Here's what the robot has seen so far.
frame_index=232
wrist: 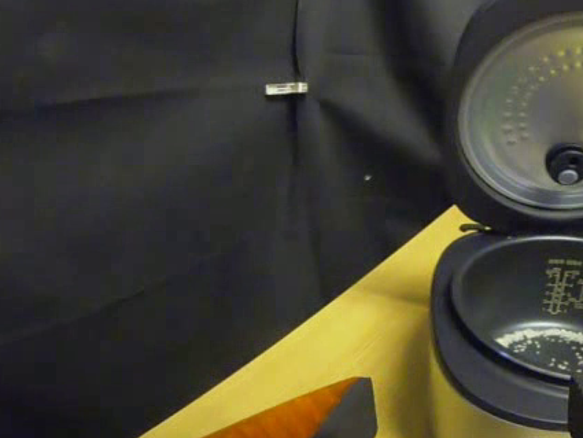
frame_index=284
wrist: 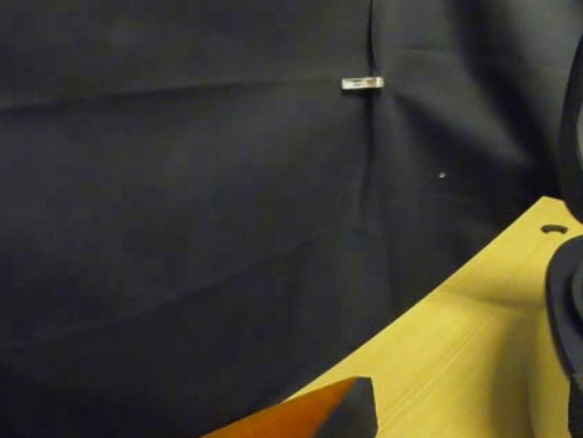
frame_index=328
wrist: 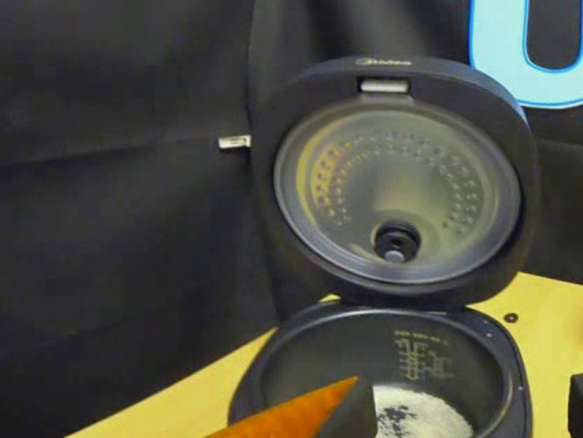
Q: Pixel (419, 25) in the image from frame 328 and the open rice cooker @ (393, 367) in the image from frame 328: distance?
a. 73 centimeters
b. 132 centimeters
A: a. 73 centimeters
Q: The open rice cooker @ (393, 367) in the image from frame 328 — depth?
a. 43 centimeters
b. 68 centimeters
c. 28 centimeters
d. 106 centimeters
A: a. 43 centimeters
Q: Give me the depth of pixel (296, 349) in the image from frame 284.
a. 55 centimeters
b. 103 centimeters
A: b. 103 centimeters
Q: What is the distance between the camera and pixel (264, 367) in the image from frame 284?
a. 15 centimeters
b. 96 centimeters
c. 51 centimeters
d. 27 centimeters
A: b. 96 centimeters
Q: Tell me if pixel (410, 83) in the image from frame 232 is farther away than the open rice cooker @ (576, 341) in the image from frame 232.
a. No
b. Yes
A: b. Yes
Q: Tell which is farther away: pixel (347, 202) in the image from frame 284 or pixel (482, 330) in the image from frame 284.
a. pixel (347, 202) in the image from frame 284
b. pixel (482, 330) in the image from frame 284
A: a. pixel (347, 202) in the image from frame 284
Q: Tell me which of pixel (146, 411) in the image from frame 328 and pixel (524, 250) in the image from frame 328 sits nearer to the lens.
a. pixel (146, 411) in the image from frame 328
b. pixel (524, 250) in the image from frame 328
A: b. pixel (524, 250) in the image from frame 328
